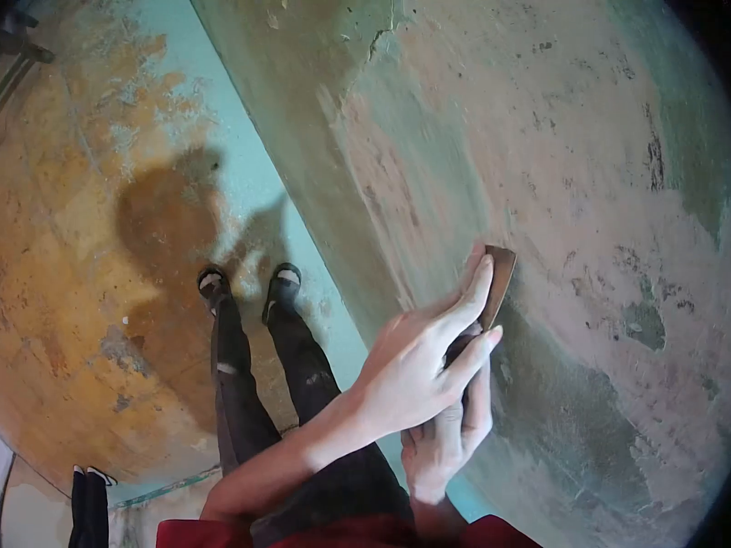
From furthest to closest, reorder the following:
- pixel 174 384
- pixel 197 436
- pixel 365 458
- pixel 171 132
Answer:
1. pixel 197 436
2. pixel 174 384
3. pixel 171 132
4. pixel 365 458

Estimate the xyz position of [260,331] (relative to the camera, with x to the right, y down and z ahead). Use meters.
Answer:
(-0.438, 0.240, 1.104)

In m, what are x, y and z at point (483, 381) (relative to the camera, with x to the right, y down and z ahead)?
(0.100, 0.087, 0.206)

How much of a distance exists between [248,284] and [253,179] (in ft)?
1.31

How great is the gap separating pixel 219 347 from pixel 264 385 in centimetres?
60.1

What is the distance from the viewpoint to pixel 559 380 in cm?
20.2

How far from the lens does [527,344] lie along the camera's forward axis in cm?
23.2

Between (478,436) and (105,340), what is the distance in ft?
4.19

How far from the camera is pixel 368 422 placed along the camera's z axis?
0.19 m

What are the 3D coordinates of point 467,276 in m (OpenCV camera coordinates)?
(0.082, 0.001, 0.215)

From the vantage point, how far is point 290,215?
3.223 feet

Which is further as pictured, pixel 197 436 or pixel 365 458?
pixel 197 436

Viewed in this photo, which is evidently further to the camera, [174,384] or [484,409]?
[174,384]

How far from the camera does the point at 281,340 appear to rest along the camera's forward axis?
34.98 inches

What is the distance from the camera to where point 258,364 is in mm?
1124

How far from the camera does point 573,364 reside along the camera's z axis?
179mm

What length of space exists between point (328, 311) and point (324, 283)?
5.33 inches

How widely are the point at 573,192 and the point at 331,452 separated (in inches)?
9.93

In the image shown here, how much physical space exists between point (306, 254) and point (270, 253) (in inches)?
5.57

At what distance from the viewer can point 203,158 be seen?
0.79 meters

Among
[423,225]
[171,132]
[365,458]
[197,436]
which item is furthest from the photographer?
[197,436]

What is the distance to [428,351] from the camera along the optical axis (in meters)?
0.18

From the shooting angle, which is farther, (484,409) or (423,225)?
(423,225)
